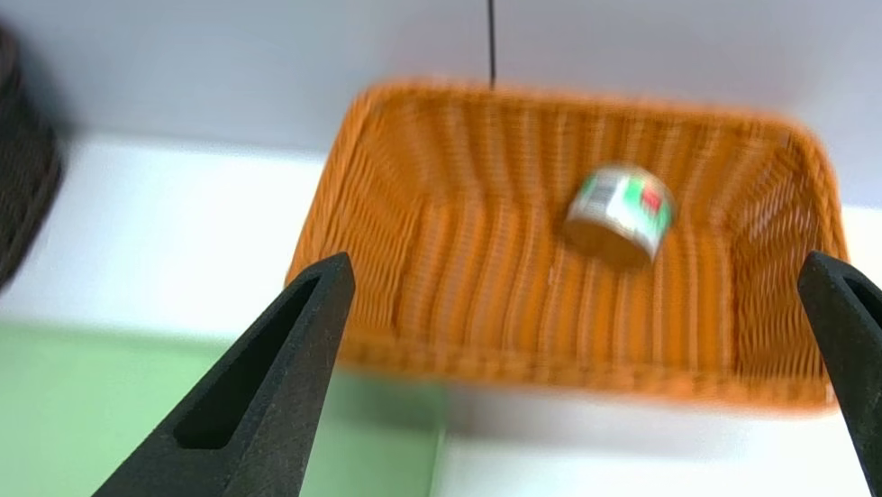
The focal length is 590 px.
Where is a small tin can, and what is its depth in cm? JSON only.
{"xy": [621, 212], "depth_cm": 35.7}
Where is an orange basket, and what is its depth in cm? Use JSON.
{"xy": [460, 162], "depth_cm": 41.4}
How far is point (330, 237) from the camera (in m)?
0.32
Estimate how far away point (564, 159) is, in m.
0.40
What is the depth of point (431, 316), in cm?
38.4
